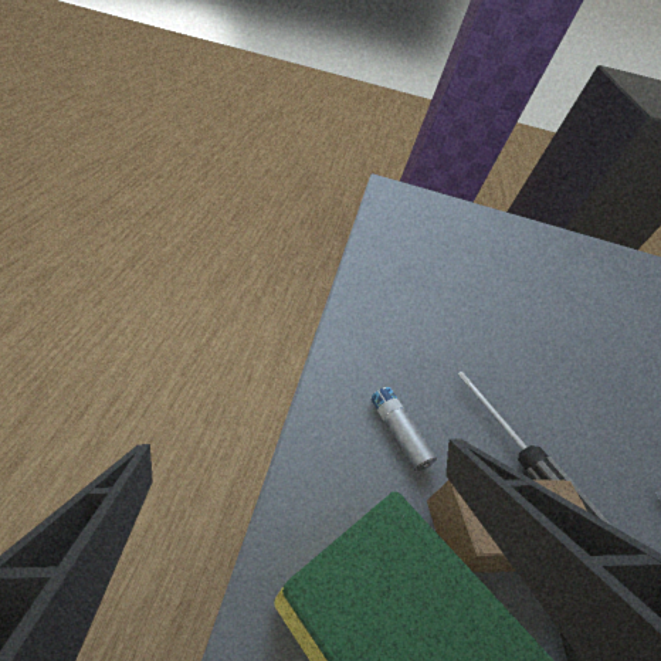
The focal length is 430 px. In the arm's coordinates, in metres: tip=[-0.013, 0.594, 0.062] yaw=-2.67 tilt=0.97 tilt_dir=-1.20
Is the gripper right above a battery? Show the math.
Battery: at (403, 429)
Spot straight below the gripper: (255, 562)
Offset right in the image ≈ 0.083 m
Offset up in the image ≈ 0.069 m
Image right, in the arm's axes = (cos(yaw), sin(yaw)) = (cos(-2.67), sin(-2.67)) = (-0.891, -0.454)
Image up, in the arm's axes = (-sin(yaw), cos(yaw)) = (0.454, -0.891)
Move = offset right · image right + offset up · image up = 0.083 · (-0.891, -0.454) + 0.069 · (0.454, -0.891) = (-0.043, -0.099) m
Target = tip + move = (-0.013, 0.594) + (-0.043, -0.099) = (-0.056, 0.495) m
Length of the move = √((-0.043)² + (-0.099)²) = 0.108 m
Lined up (within 0.02 m)? 0.108 ≥ 0.02, so no
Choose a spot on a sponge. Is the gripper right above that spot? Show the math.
Sponge: at (404, 609)
Spot straight below the gripper: (255, 562)
Offset right in the image ≈ 0.056 m
Offset up in the image ≈ -0.023 m
Image right, in the arm's axes = (cos(yaw), sin(yaw)) = (cos(-2.67), sin(-2.67)) = (-0.891, -0.454)
Image up, in the arm's axes = (-sin(yaw), cos(yaw)) = (0.454, -0.891)
Move = offset right · image right + offset up · image up = 0.056 · (-0.891, -0.454) + (-0.023) · (0.454, -0.891) = (-0.060, -0.005) m
Target = tip + move = (-0.013, 0.594) + (-0.060, -0.005) = (-0.073, 0.589) m
Length of the move = √((-0.060)² + (-0.005)²) = 0.060 m
Lined up (within 0.02 m)? 0.060 ≥ 0.02, so no
